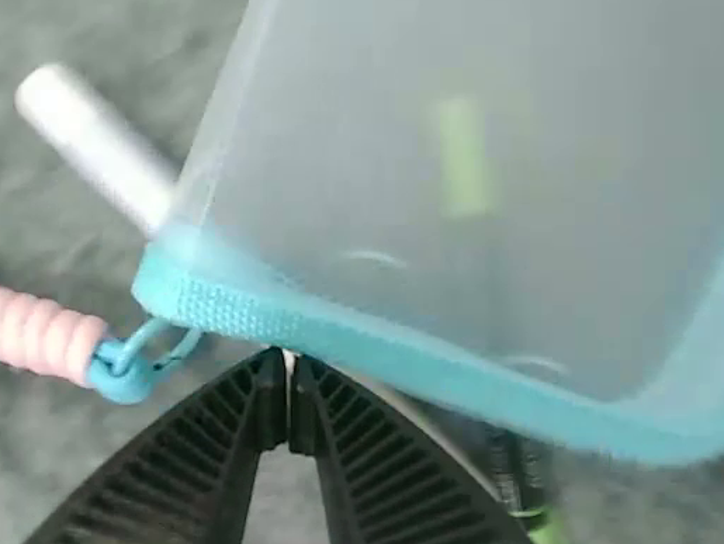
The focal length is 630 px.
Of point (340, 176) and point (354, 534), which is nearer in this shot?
point (354, 534)

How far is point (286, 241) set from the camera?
148 mm

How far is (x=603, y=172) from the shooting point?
0.499 ft

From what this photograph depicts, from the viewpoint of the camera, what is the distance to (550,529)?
160 mm

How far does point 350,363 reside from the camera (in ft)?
0.445

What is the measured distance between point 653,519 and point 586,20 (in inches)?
4.81

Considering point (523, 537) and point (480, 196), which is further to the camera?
point (480, 196)

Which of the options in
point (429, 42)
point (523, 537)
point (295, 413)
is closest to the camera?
point (523, 537)

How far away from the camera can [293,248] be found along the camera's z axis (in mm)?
148

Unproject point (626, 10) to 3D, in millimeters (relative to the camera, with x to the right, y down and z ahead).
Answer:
(61, -60, 148)

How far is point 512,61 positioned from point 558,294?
0.057 meters

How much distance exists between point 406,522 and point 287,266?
0.239ft

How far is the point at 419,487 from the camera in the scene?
9.6cm

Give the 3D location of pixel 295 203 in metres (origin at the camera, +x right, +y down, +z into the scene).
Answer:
(-0.015, -0.016, 0.148)

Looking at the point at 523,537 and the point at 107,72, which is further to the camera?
the point at 107,72

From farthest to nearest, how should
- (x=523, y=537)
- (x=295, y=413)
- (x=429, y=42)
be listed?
(x=429, y=42) > (x=295, y=413) > (x=523, y=537)

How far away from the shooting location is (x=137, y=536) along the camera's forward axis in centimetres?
8.4

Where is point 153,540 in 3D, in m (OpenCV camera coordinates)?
(-0.027, 0.035, 0.083)

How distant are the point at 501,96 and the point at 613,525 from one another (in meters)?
0.109

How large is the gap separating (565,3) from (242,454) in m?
0.121

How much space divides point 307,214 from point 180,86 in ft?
0.135

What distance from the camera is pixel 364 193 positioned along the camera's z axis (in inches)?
5.85

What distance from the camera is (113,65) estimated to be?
143 millimetres
